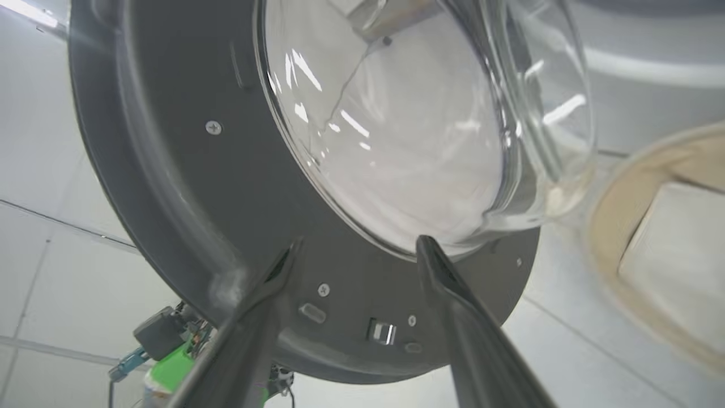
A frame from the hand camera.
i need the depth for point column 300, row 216 Roughly 14.4 cm.
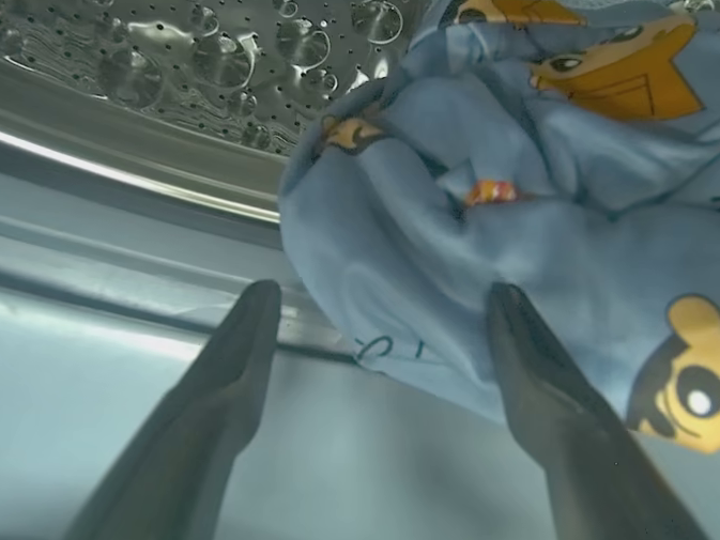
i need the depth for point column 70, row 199 Roughly 13.2 cm.
